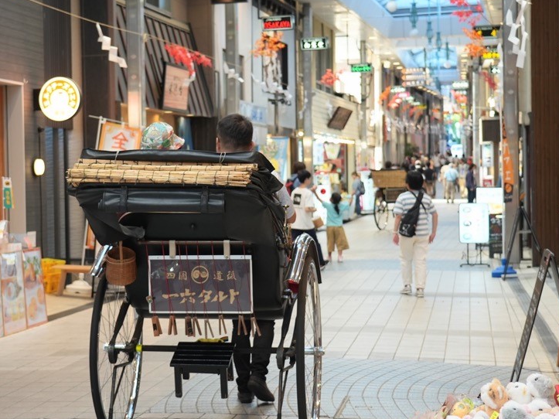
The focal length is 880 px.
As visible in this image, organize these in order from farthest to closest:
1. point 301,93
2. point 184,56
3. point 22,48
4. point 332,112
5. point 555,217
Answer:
1. point 332,112
2. point 301,93
3. point 184,56
4. point 555,217
5. point 22,48

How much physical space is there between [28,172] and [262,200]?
9.07m

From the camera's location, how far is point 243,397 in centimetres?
632

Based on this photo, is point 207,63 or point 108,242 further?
point 207,63

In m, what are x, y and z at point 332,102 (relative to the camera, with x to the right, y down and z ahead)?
(2.08, -4.18, 34.49)

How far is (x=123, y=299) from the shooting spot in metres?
5.68

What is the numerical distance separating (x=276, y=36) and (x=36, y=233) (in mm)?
13936

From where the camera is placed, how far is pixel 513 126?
1526cm

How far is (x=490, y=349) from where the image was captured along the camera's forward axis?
8421 mm

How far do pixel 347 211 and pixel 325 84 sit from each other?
6.03 meters

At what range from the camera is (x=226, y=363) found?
5114 mm

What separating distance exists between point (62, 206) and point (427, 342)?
7.51 metres

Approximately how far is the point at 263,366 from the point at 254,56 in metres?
18.9

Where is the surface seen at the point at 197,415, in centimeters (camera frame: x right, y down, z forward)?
(-57, 142, 606)

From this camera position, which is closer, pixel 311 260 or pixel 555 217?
pixel 311 260

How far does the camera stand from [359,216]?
1261 inches

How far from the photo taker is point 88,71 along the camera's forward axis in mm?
14588

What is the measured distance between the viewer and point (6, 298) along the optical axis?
961 cm

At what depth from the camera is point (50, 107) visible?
12.6 metres

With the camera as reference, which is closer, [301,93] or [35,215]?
[35,215]

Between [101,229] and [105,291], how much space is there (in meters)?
0.39

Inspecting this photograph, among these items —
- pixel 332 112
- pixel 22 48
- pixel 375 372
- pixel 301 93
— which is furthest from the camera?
pixel 332 112

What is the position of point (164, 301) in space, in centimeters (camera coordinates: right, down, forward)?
(-65, 52, 500)
